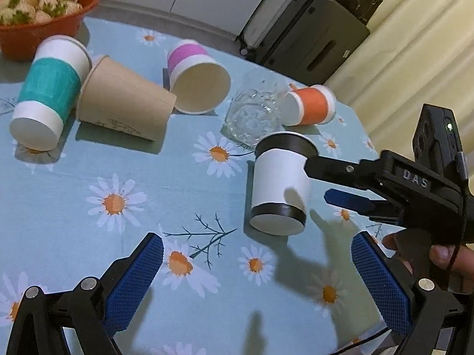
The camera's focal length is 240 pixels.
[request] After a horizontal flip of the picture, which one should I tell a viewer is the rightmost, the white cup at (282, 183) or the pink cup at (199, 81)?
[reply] The pink cup.
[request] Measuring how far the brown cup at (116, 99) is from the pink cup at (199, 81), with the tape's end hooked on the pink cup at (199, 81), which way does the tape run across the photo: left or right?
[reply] Left.
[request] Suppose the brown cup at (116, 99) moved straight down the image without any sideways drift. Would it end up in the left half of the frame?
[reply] Yes.
